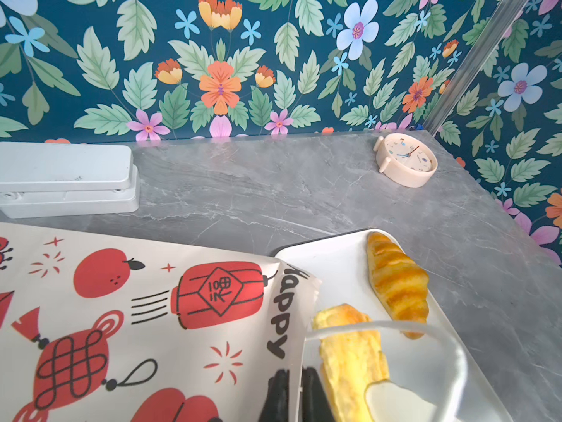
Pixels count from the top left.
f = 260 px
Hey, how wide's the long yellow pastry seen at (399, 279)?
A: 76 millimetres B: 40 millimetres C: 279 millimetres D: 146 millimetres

A: 76 millimetres

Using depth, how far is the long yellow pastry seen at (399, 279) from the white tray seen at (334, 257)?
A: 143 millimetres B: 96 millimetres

B: 96 millimetres

